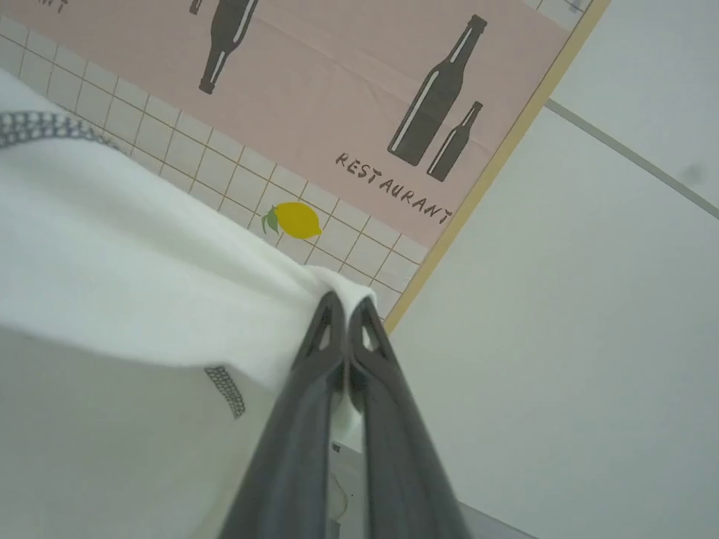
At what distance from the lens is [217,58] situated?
463 mm

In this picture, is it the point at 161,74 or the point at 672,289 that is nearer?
the point at 161,74

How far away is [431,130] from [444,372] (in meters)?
0.494

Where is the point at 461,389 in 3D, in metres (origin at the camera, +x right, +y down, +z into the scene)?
(0.212, 0.250, 0.780)

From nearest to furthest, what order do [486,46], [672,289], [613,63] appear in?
[486,46]
[613,63]
[672,289]

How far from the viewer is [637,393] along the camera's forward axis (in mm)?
761

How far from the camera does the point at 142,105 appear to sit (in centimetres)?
48.7

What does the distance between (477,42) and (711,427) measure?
90.1 centimetres

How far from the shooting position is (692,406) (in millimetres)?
764

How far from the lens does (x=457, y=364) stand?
2.501ft

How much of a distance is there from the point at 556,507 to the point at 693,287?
568 millimetres

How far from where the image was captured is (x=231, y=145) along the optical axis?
1.629 ft

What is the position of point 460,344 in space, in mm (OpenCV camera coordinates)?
(201, 150, 747)

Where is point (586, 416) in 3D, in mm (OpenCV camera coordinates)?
(469, 305, 783)

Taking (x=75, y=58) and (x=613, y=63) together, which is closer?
(x=75, y=58)

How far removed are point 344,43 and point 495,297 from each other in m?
0.505

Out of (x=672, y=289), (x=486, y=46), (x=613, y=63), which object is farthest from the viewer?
(x=672, y=289)

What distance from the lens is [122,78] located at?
47.7 cm

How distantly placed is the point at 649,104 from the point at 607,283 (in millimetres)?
302

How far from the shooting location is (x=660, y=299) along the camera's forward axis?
69.8cm

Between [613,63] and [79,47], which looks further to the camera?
[613,63]

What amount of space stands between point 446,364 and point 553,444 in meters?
0.303

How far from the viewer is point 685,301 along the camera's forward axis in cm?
69.6
